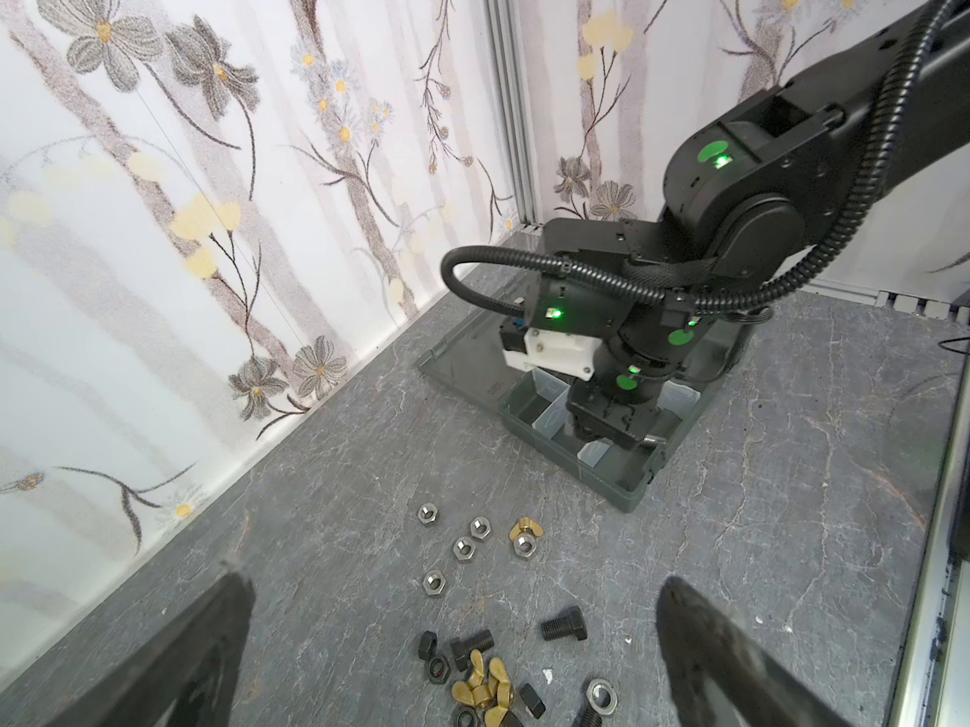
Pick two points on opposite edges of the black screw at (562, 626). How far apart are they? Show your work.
Physical size ≈ 4.2 cm
Edges: (541, 632), (584, 621)
Size in the image = √((584 − 541)² + (632 − 621)²) = 44 px
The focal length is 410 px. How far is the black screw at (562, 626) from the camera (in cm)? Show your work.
Depth = focal length × physical size / size in the image = 410 × 4.2 / 44 = 39.1 cm
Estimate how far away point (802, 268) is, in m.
0.200
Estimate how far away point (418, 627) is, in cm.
41.8
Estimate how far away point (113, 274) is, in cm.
47.8
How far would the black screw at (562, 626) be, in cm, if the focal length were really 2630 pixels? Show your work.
Depth = focal length × physical size / size in the image = 2630 × 4.2 / 44 = 251.0 cm
